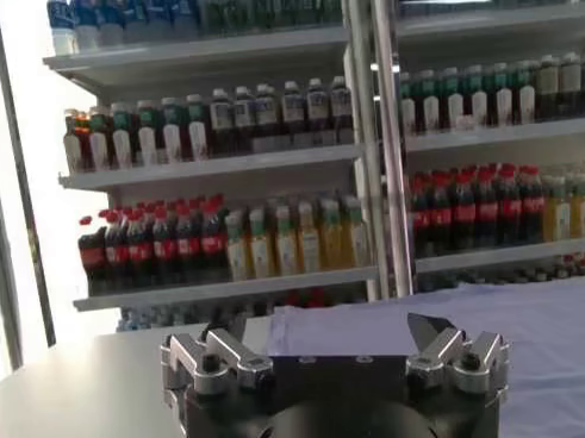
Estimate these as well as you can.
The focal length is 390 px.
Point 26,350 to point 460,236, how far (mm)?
roughly 1991 mm
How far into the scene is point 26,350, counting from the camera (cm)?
roughly 188 cm
